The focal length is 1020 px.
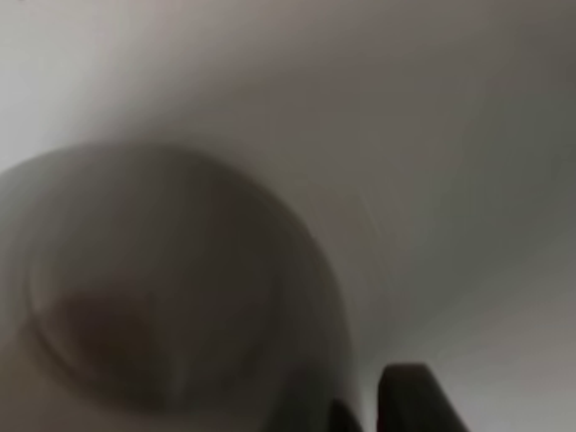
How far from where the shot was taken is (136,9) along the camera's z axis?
0.546ft

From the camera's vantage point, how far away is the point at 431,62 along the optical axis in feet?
0.528

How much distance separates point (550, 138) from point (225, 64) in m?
0.054

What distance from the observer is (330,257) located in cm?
17.2

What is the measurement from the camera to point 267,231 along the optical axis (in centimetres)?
17.1

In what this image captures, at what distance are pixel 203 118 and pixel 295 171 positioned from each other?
1.8 cm

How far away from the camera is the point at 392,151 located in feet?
0.543

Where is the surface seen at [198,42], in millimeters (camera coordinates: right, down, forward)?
(-15, -28, 166)

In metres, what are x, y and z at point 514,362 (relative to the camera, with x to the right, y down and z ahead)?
(0.038, 0.024, 0.171)

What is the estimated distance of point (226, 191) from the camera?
171 millimetres

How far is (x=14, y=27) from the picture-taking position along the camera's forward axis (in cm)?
17.0

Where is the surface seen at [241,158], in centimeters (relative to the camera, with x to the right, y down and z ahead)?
(-0.8, -1.0, 17.0)

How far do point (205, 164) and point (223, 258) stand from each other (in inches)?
0.63

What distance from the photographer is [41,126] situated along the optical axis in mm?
174

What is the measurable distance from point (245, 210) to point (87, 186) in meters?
0.027

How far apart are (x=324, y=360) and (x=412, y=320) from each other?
1.6 cm

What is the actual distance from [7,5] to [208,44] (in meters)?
0.035

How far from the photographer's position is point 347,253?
0.171 meters
